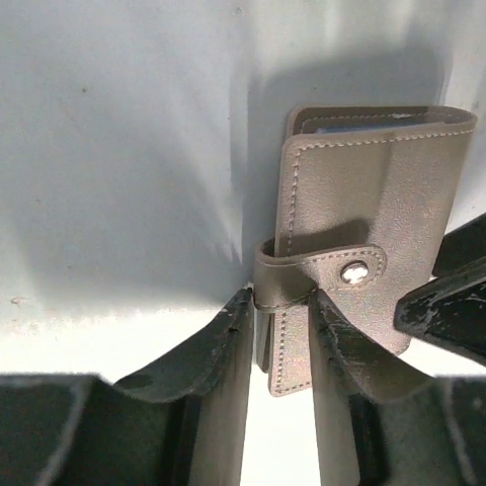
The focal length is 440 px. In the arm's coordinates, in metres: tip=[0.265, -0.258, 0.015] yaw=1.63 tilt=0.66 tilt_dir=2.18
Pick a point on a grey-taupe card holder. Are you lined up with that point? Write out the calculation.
Grey-taupe card holder: at (371, 157)
Going straight down, the gripper lands at: (278, 299)
Error right in the image ≈ 0.028 m
Error up in the image ≈ 0.047 m
Image right, in the arm's axes = (cos(yaw), sin(yaw)) = (cos(1.63), sin(1.63)) = (-0.059, 0.998)
Image up, in the arm's axes = (-sin(yaw), cos(yaw)) = (-0.998, -0.059)
Move = error right × image right + error up × image up = 0.028 × (-0.059, 0.998) + 0.047 × (-0.998, -0.059) = (-0.049, 0.025) m
Goal = tip + move = (0.265, -0.258) + (-0.049, 0.025) = (0.216, -0.233) m
Distance to move = √((-0.049)² + 0.025²) = 0.055 m
Lined up (within 0.02 m)? 0.055 ≥ 0.02, so no
